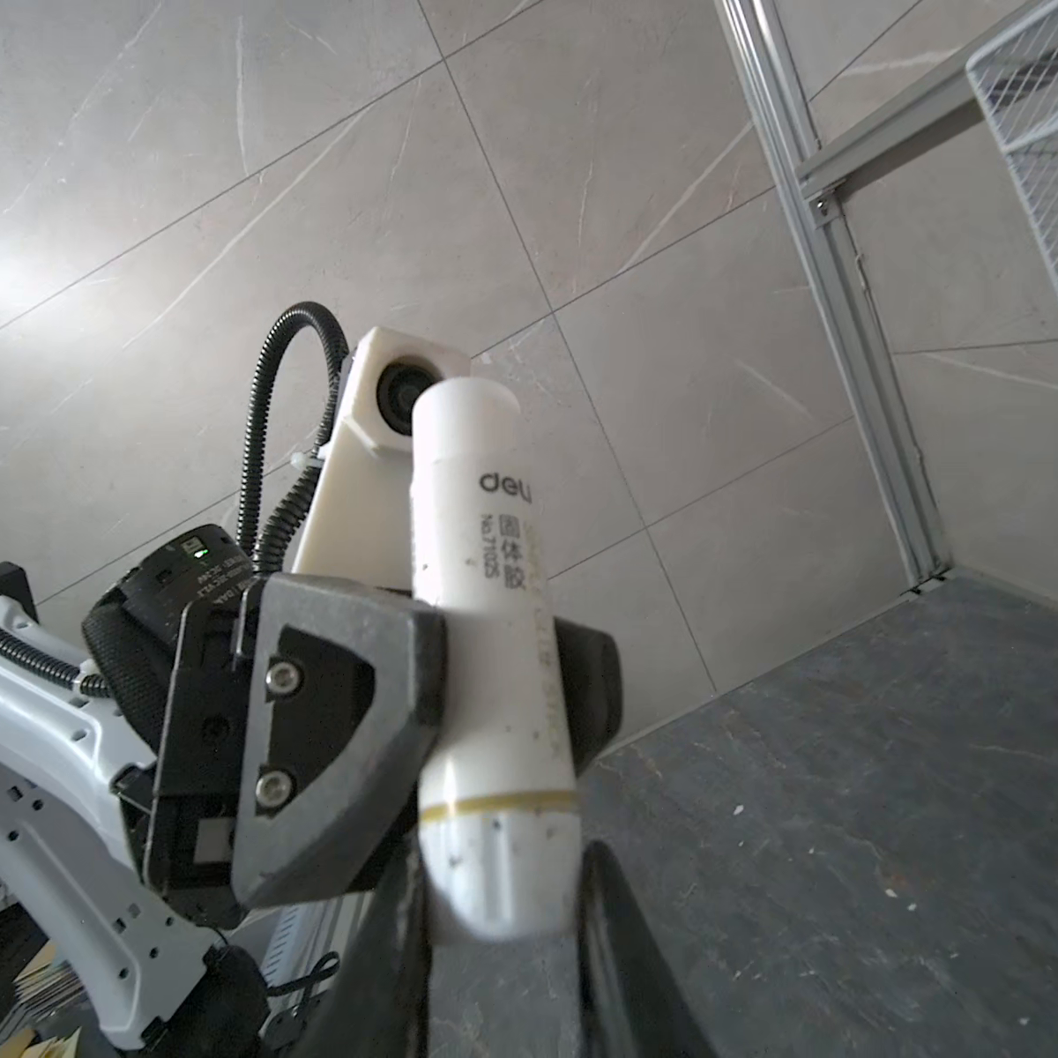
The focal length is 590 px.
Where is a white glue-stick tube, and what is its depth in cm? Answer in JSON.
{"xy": [487, 595], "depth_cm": 9.6}
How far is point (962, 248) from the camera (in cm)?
49.8
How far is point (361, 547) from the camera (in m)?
0.179
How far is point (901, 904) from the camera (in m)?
0.379
